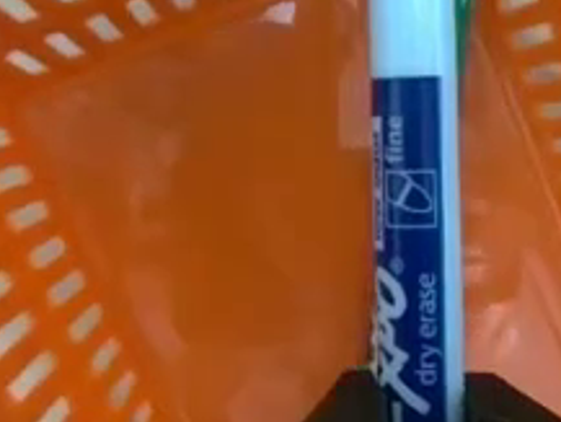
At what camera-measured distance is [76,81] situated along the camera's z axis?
0.526 feet

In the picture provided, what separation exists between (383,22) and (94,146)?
81 millimetres

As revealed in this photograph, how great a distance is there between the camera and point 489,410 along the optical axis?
0.09m

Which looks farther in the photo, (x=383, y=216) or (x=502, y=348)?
(x=502, y=348)

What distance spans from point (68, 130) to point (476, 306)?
0.09 m

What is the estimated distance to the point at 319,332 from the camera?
169 millimetres

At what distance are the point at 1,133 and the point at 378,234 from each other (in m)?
0.08

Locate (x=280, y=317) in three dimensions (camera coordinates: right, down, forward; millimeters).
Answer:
(0, 21, 168)

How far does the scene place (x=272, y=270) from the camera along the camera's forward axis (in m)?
0.17

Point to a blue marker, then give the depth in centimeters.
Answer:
(407, 174), 9.5 centimeters

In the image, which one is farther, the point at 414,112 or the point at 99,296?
the point at 99,296

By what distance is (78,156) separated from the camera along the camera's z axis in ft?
0.53

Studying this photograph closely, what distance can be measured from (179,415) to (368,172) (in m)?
0.06

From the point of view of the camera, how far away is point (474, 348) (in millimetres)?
169

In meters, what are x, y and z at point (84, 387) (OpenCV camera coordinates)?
(-0.033, 0.030, 0.142)

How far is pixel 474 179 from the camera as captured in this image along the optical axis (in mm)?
165

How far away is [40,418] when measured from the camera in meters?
0.12

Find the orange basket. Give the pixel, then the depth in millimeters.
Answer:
(3, 252), 134 millimeters
